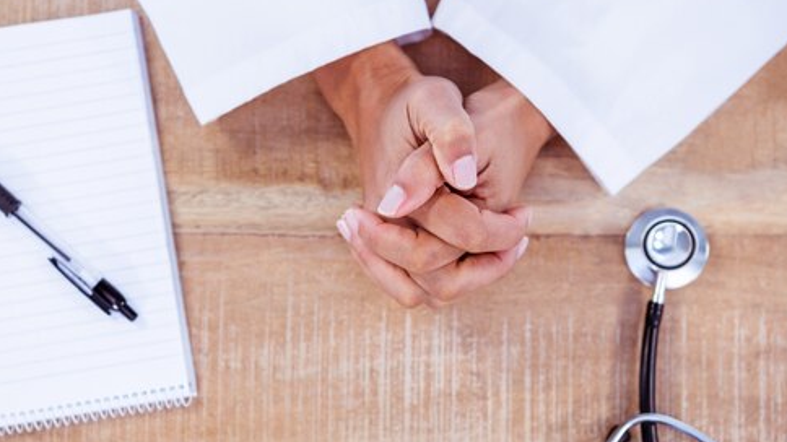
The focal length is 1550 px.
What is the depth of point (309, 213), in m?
0.837
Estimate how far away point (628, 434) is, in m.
0.827
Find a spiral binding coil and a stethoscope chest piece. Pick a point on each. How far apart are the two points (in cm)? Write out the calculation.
Spiral binding coil: at (59, 415), depth ≈ 83.2 cm
Stethoscope chest piece: at (667, 247), depth ≈ 82.2 cm
Difference in the image plane ≈ 33.6 cm
Depth difference = 83.2 - 82.2 = 1.0 cm
Straight-line distance = √(difference in the image plane² + depth difference²) = √(33.6² + 1.0²) = 33.6 cm
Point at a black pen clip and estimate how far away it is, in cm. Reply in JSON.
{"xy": [98, 291], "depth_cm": 82.0}
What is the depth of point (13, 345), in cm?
83.0
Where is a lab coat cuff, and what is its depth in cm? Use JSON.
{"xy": [309, 52], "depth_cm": 79.0}
